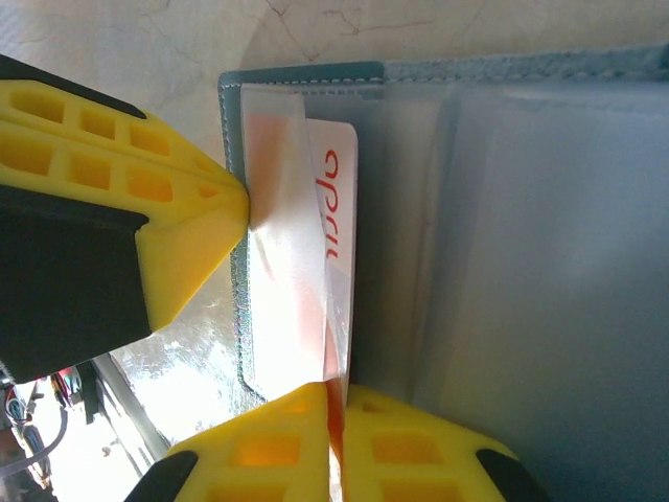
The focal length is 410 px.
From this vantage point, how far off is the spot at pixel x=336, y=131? ~82 millimetres
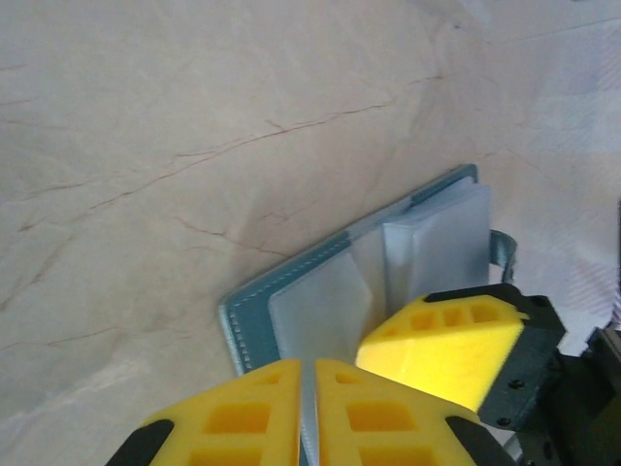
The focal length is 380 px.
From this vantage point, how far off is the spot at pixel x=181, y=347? ~114 millimetres
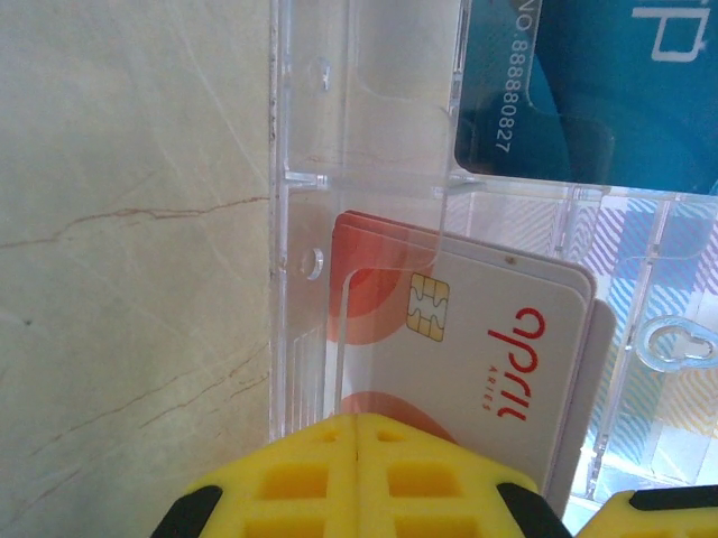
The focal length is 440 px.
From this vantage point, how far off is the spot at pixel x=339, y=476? ~65 millimetres
